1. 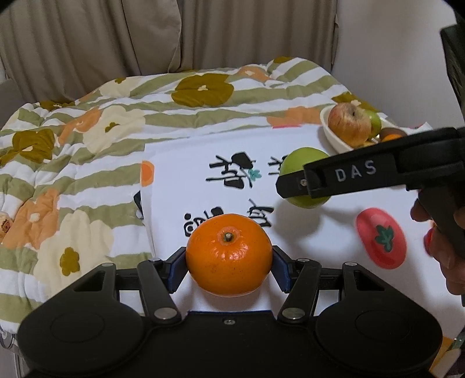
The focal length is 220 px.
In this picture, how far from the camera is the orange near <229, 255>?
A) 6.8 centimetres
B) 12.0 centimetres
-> B)
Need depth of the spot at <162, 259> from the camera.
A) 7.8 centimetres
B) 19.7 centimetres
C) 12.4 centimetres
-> B)
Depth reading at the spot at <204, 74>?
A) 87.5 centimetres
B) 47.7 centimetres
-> A)
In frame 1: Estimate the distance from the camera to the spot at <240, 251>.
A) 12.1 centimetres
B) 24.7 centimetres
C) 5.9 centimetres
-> A)
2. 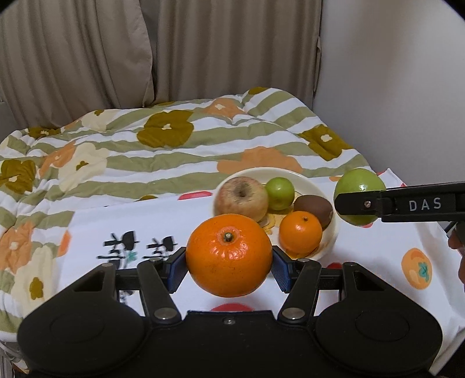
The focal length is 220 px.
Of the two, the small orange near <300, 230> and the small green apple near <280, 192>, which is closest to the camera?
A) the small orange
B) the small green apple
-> A)
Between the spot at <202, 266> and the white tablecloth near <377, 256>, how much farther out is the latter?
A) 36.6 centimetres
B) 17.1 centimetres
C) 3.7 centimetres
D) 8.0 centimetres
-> B)
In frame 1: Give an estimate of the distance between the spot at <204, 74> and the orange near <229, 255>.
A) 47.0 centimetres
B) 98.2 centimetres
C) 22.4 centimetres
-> B)
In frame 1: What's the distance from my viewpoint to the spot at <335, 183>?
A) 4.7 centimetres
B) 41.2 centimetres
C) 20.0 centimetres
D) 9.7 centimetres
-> D)
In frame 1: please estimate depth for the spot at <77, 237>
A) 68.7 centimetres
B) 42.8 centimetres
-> B)
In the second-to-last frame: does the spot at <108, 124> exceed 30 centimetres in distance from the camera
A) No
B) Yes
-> B)
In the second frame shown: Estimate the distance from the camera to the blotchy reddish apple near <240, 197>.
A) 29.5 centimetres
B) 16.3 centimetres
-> A)
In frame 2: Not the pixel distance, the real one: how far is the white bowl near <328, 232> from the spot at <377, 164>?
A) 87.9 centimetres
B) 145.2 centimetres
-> A)
